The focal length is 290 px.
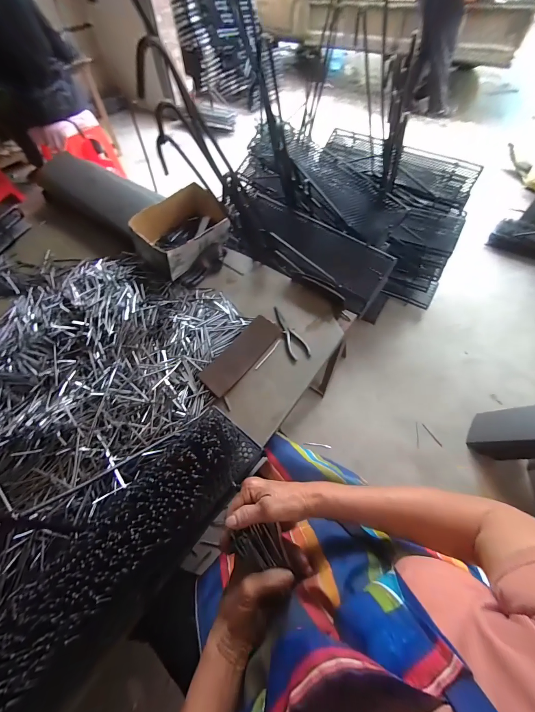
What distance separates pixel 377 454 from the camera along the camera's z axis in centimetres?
106.5

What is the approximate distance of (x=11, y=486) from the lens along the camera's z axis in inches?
21.81

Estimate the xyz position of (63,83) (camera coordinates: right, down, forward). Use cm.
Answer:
(-113.2, -151.8, 160.0)

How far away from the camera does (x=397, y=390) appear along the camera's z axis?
1.231 m

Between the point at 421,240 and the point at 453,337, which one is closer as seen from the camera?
the point at 421,240

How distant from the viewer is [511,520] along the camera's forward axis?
30.4 centimetres

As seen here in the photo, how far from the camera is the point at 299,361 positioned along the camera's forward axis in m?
0.736

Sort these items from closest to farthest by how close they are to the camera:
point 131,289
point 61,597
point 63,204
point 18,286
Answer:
point 61,597, point 131,289, point 18,286, point 63,204

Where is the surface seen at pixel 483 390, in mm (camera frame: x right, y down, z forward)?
(931, 150, 1244)

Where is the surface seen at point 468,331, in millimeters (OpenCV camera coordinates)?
(979, -118, 1404)

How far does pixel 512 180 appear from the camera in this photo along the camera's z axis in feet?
6.255

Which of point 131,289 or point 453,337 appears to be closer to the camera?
point 131,289

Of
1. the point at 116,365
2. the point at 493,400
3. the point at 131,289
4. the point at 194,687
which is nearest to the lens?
the point at 194,687

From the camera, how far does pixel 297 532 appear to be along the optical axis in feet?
1.570

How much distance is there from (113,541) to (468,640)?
0.455m

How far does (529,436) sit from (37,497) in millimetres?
1425

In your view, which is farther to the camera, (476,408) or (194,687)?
(476,408)

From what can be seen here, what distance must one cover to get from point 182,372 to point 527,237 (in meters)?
1.855

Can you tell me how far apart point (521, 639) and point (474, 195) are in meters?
2.601

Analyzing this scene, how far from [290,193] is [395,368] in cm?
84.0

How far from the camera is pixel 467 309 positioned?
144.5cm

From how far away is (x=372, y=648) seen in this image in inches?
8.67

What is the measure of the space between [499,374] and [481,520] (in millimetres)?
1242
